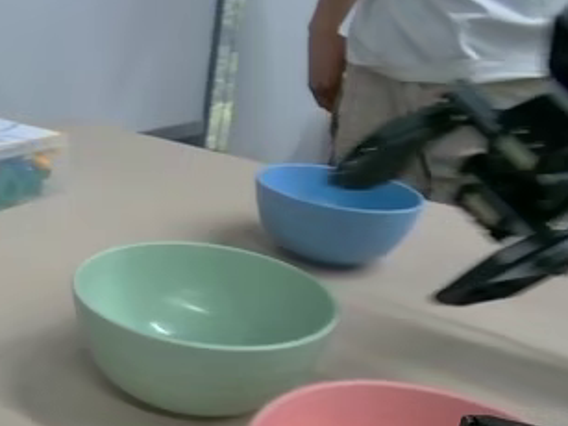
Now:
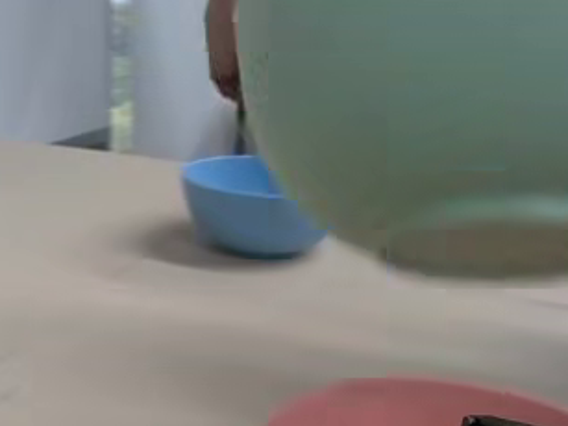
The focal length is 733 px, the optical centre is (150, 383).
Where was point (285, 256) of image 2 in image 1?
[346, 266]
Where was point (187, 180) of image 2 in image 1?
[260, 184]
